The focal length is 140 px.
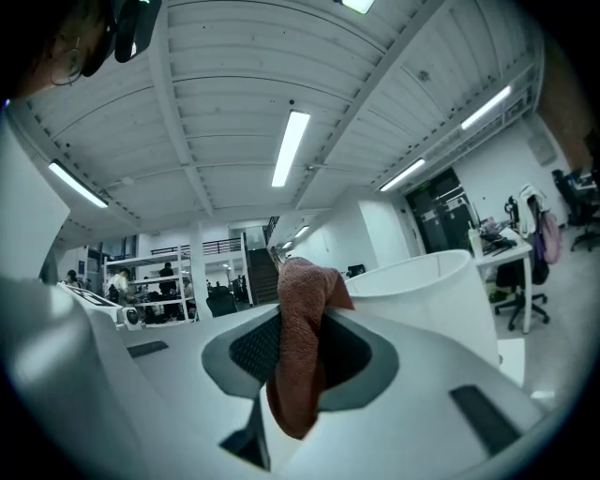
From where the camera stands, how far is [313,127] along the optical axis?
5.337 ft

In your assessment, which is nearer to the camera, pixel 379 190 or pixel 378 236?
pixel 378 236

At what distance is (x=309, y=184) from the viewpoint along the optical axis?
2.65 meters

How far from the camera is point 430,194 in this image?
311.0cm

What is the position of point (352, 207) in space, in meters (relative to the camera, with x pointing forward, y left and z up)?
(3.332, -1.238, 0.696)

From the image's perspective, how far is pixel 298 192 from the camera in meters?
3.17

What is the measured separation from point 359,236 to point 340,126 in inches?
93.34

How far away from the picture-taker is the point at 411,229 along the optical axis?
3.62 m

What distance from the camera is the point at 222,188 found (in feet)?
7.94

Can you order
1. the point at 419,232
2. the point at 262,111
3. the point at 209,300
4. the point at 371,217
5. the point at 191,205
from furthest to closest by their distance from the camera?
the point at 419,232 → the point at 371,217 → the point at 191,205 → the point at 209,300 → the point at 262,111

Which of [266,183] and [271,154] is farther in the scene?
[266,183]

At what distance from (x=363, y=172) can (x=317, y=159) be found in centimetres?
129.3

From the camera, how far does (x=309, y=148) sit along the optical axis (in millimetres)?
2006

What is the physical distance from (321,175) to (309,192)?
60.1 centimetres

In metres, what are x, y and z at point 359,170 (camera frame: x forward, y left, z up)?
(2.764, -1.245, 1.416)

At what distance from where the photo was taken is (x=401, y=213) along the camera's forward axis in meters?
3.67

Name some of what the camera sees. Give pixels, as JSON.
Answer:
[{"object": "cloth", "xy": [300, 348]}, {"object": "shade", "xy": [423, 291]}]

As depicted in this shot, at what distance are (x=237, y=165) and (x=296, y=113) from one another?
1.34 meters
